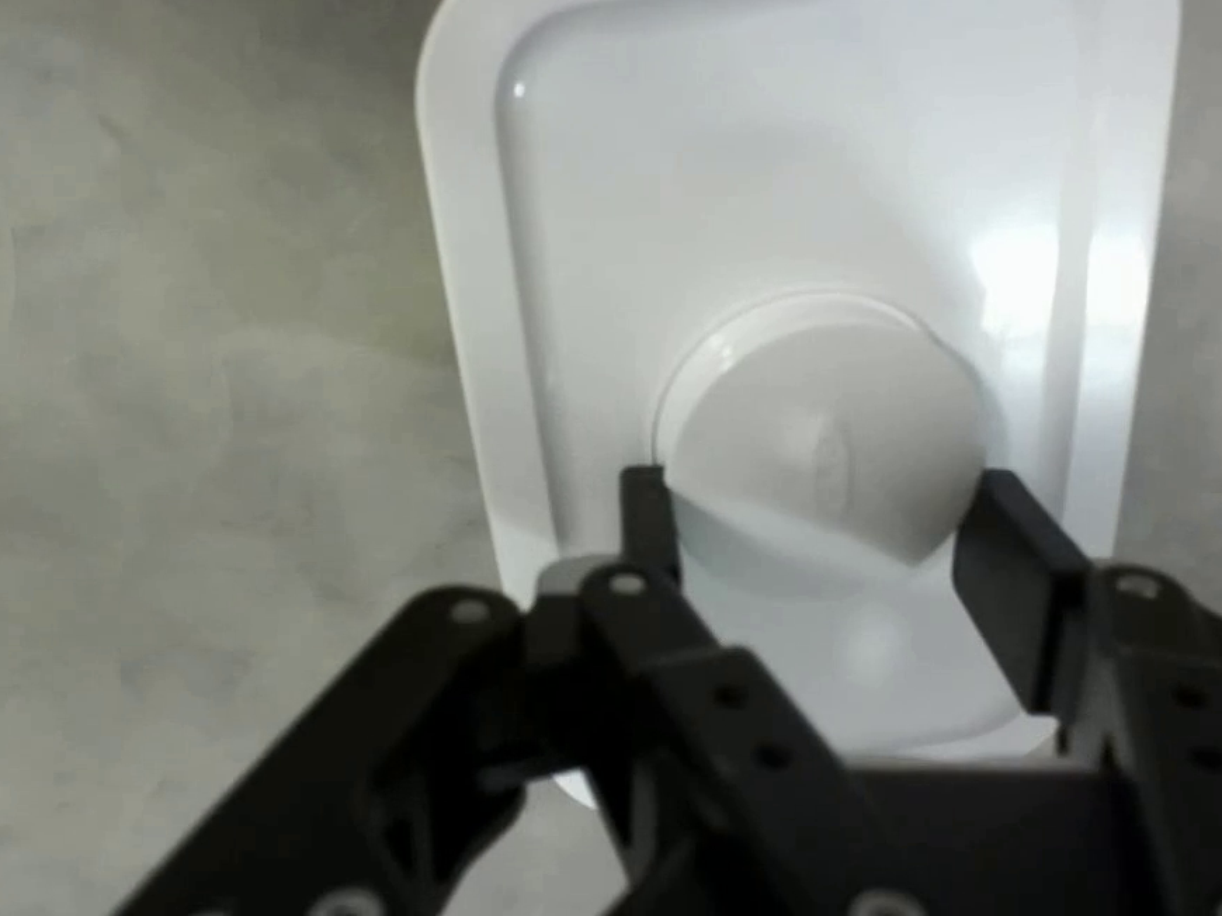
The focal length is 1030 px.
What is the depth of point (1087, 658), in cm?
11.7
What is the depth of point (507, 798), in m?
0.119
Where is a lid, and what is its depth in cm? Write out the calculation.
Location: (797, 117)
Opposite edges: (455, 330), (1142, 330)
Size in the image = 1142 − 455 = 687 px
Actual size ≈ 11.1 cm
Depth = focal length × actual size ÷ size in the image = 1030 × 11.1 ÷ 687 = 16.6 cm
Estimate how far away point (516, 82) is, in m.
0.148
